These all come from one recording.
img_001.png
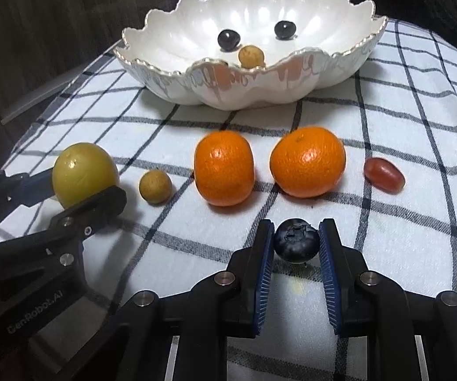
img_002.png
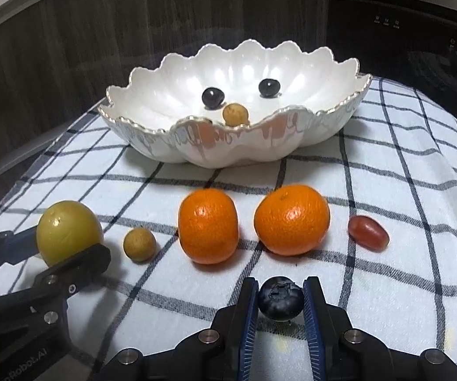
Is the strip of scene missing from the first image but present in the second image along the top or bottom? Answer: Top
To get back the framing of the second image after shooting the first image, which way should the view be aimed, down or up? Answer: Up
